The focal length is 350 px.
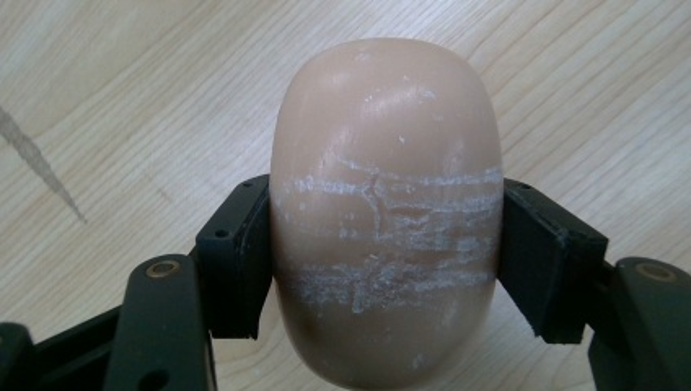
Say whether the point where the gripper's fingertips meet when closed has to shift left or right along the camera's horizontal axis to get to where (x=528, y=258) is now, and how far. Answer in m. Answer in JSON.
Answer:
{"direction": "right", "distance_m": 0.031}

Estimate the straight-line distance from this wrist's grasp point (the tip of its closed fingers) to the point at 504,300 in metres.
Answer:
0.072

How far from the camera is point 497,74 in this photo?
0.430ft

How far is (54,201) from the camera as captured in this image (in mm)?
148

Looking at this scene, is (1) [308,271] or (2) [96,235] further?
(2) [96,235]

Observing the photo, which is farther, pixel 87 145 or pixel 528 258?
pixel 87 145

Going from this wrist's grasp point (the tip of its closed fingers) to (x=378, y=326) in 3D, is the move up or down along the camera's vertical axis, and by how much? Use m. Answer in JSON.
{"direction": "down", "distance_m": 0.024}

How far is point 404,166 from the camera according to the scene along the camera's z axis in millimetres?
75

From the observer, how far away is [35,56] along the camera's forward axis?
140mm

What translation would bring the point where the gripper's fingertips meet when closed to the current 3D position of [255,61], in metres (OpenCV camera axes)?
(-0.045, -0.058, 0.022)

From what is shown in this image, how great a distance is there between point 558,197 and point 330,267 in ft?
0.340

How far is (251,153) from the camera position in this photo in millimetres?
140

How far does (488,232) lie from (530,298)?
17 millimetres

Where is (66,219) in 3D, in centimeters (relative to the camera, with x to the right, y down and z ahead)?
(-11.9, 1.0, 14.9)

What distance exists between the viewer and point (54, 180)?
0.482 feet

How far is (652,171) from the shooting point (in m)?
0.133

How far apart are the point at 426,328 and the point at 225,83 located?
4.43 inches

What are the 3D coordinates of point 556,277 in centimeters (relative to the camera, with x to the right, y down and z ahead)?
(4.3, 1.7, 7.1)

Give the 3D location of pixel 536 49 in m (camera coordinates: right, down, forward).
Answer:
(0.071, -0.054, 0.129)

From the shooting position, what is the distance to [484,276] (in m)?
0.086

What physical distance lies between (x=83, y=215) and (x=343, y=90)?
0.440 ft

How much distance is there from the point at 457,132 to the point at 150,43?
12.4 centimetres

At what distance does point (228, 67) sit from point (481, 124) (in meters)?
0.099

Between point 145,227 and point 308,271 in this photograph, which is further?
point 145,227

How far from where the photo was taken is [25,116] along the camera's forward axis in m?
0.144
